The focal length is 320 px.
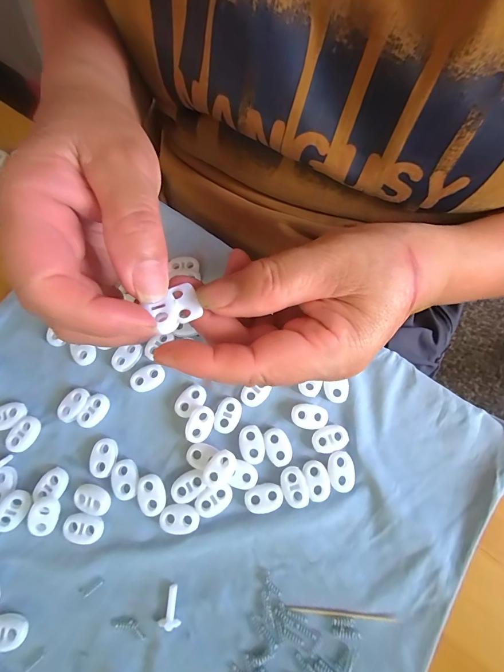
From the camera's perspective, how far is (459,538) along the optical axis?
0.181m

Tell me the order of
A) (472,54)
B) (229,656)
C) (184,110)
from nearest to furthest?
1. (472,54)
2. (229,656)
3. (184,110)

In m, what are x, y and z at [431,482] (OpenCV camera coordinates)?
(0.107, 0.088, 0.193)

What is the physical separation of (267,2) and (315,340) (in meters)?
0.152

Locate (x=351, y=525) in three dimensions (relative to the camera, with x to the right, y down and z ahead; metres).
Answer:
(0.057, 0.109, 0.186)

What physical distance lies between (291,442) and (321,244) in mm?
123

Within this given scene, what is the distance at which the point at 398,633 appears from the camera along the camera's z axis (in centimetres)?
17.0

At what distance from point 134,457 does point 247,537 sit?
0.083 m

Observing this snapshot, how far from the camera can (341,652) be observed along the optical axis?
0.168 metres

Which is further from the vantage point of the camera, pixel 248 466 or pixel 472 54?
pixel 248 466

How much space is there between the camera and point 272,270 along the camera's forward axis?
132mm

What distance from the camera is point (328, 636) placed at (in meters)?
0.171

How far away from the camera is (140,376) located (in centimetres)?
21.1

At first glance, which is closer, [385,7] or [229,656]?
[385,7]

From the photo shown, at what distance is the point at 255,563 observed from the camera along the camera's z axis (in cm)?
18.3

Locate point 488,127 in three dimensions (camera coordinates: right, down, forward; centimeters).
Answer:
(10.9, -9.6, 14.9)

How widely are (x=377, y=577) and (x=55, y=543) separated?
18.3 cm

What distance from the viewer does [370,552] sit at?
0.183 meters

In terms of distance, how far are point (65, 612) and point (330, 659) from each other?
144 millimetres

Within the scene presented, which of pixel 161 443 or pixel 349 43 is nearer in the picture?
pixel 349 43

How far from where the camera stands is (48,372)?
218 mm

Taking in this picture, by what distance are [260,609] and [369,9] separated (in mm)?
292

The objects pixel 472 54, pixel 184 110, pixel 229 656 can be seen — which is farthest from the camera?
pixel 184 110
